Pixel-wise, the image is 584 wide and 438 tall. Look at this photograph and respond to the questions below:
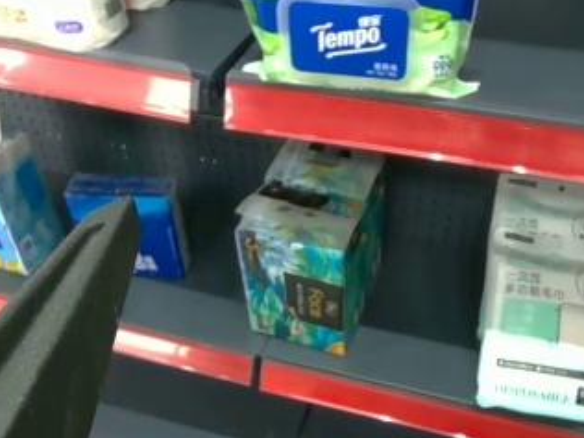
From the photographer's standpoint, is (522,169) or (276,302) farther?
(276,302)

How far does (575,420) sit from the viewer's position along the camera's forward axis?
0.680 meters

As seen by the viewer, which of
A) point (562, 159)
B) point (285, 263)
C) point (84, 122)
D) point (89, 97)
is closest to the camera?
point (562, 159)

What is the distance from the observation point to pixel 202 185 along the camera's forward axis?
38.96 inches

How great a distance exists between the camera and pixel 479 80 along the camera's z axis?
1.720 ft

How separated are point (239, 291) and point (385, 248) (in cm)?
23.1

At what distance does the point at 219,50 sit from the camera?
566 mm

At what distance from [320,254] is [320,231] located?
25 millimetres

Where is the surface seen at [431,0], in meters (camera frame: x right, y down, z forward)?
(0.105, -0.163, 0.458)

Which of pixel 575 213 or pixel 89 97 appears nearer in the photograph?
pixel 89 97

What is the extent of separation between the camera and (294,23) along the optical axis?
49.2cm

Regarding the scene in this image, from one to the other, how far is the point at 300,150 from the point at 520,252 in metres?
0.310

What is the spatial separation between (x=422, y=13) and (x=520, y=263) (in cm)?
40.7

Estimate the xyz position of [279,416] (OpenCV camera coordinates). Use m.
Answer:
(-0.019, 0.355, 1.082)

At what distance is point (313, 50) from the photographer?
49.9cm

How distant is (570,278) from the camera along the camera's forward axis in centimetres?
73.8

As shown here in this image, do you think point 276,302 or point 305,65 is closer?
point 305,65

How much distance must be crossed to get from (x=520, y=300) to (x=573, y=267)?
87 mm

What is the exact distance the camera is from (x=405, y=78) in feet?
1.614

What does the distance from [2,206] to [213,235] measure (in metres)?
0.291

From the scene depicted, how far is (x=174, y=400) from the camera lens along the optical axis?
111.2 centimetres

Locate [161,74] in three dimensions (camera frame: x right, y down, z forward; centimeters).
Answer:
(-11.1, -12.4, 54.5)

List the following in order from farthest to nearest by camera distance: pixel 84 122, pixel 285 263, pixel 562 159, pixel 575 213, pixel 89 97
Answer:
1. pixel 84 122
2. pixel 575 213
3. pixel 285 263
4. pixel 89 97
5. pixel 562 159
